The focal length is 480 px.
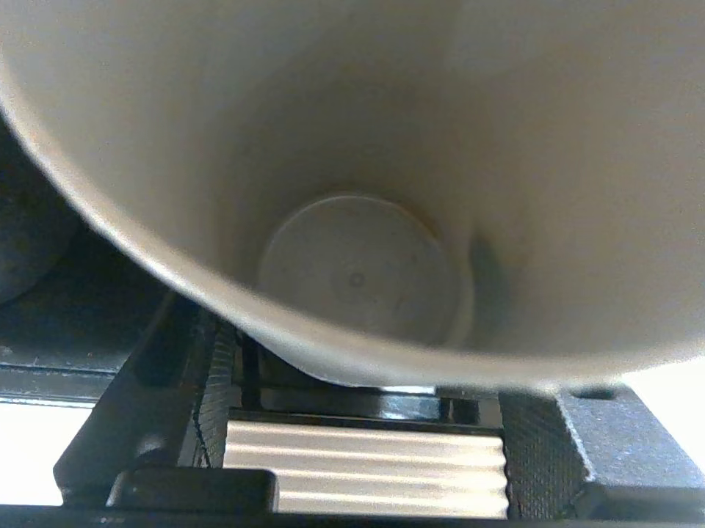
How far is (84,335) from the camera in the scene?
5.73 inches

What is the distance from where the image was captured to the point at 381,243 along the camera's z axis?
0.14 metres

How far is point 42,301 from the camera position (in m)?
0.15

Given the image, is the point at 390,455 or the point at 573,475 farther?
the point at 390,455

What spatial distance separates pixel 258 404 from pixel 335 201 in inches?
2.66

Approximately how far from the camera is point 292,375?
15.2 cm

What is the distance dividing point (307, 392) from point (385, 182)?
6.9 cm

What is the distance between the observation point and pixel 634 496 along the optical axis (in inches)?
2.73

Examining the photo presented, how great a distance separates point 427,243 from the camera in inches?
5.63

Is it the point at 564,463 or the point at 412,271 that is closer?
the point at 564,463

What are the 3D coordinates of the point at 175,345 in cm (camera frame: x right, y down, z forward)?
(-3.2, 1.5, 8.4)

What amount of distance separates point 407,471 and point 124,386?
9.6cm

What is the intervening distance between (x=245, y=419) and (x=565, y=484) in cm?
9.6

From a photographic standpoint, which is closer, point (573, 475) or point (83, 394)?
point (573, 475)

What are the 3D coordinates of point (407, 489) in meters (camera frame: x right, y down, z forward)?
(0.016, 0.067, 0.143)

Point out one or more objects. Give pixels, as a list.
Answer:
- grey tapered cup (358, 270)

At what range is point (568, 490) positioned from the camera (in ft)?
0.25

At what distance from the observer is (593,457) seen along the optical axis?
7.3 centimetres
